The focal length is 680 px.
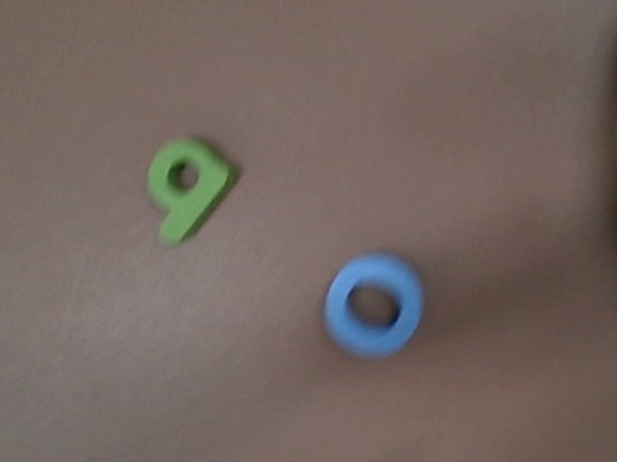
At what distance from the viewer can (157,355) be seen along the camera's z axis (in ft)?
0.827

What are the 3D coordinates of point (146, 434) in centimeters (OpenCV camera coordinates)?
(-5.8, 7.4, 25.4)

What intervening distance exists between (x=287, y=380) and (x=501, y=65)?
133mm

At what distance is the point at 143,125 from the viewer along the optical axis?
0.248 metres

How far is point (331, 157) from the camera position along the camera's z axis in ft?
0.781

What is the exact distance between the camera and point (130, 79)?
24.7 centimetres

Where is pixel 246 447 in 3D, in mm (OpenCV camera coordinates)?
(-22, 78, 249)

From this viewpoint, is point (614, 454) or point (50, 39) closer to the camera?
point (614, 454)

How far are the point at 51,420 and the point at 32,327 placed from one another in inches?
1.38

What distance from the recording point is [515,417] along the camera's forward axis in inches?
9.19

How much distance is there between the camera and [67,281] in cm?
25.5

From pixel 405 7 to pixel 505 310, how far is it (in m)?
0.110

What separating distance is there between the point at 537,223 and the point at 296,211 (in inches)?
3.30

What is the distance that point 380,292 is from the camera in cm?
23.8

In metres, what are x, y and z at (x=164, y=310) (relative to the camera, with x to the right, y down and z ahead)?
(-0.051, 0.028, 0.251)

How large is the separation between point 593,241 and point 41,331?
0.654 ft

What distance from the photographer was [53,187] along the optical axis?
0.833 feet

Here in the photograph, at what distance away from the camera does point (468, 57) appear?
0.229 m

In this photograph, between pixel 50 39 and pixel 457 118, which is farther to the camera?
pixel 50 39

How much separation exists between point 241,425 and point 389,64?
139 millimetres

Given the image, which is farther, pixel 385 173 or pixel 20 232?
pixel 20 232
